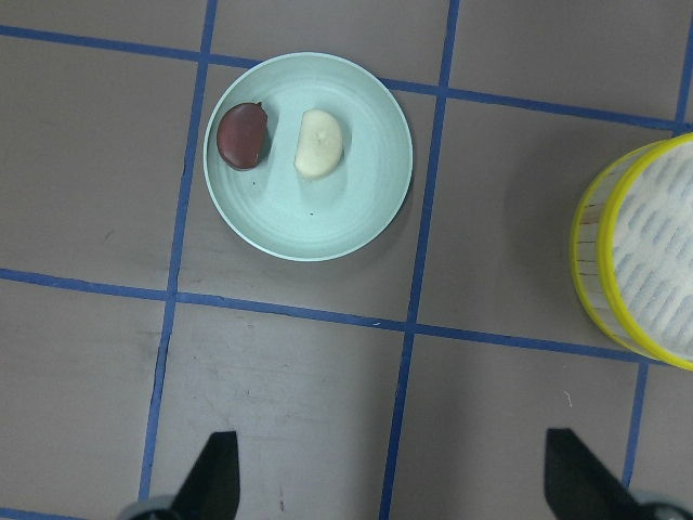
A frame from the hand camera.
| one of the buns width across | 0.043 m |
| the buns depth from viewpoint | 0.466 m |
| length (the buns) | 0.062 m |
